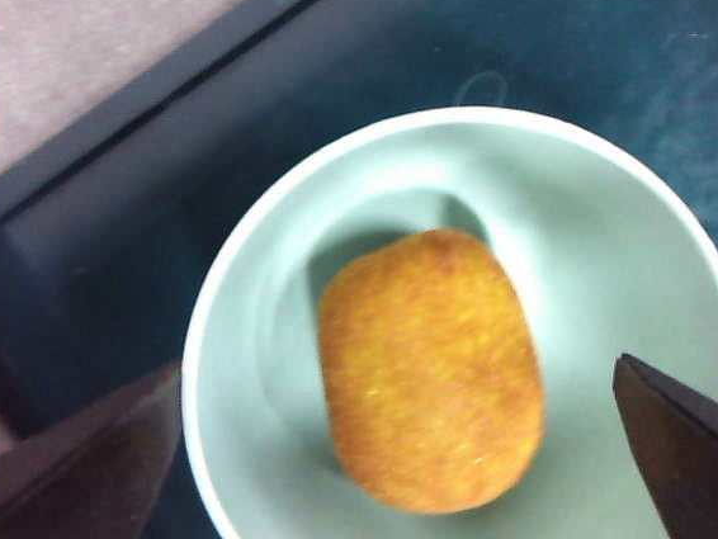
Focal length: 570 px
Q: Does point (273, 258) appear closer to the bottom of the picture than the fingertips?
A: no
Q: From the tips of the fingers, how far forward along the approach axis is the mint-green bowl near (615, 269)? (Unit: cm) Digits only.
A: 4.2
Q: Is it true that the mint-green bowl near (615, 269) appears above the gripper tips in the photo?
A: yes
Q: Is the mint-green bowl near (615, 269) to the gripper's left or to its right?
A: right
